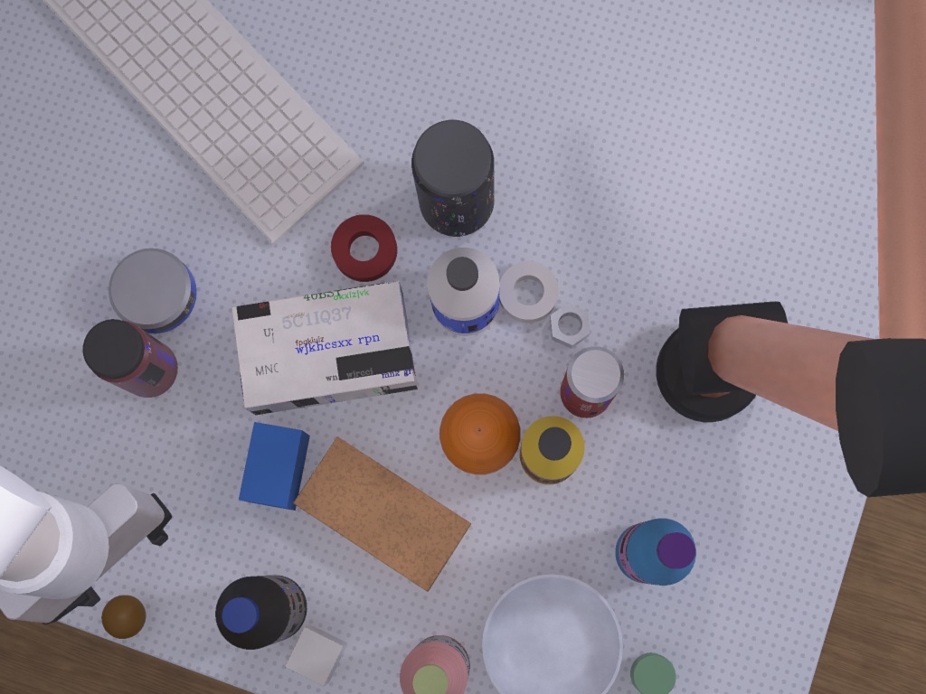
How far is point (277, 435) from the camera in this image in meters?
1.259

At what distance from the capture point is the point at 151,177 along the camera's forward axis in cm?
136.5

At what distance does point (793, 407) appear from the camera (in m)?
0.869

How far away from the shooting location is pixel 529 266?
1.319 metres

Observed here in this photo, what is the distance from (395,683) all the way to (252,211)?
0.506m

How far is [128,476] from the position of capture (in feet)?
4.304

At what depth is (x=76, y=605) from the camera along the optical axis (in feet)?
3.110

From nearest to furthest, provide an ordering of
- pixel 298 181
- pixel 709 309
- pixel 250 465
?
1. pixel 709 309
2. pixel 250 465
3. pixel 298 181

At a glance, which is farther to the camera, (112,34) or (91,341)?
(112,34)

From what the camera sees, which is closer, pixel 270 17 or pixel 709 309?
pixel 709 309

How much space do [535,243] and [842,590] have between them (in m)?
0.985

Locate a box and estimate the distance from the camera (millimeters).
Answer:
(324,348), 1266 millimeters

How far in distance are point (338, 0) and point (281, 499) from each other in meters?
0.547

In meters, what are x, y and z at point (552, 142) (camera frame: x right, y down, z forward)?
(0.095, -0.218, 1.360)

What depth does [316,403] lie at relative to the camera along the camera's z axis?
1.304m

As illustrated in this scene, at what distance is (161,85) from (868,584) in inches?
52.48

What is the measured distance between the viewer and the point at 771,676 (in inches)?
49.73

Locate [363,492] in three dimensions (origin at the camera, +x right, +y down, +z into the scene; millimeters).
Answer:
(-98, 145, 1270)
